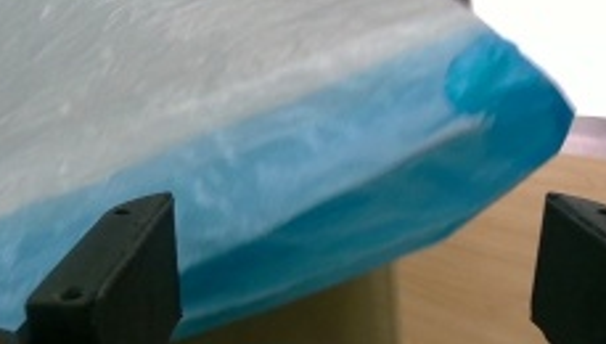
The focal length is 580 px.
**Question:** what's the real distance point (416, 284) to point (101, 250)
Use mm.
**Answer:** Close to 337 mm.

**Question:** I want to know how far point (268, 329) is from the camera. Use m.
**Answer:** Roughly 0.173 m from the viewpoint.

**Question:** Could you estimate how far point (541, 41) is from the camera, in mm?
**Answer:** Roughly 1773 mm from the viewpoint.

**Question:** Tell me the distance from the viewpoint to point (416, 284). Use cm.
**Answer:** 39.6 cm, roughly.

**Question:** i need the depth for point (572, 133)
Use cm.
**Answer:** Depth: 184.5 cm.

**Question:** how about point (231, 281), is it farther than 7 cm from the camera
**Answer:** yep

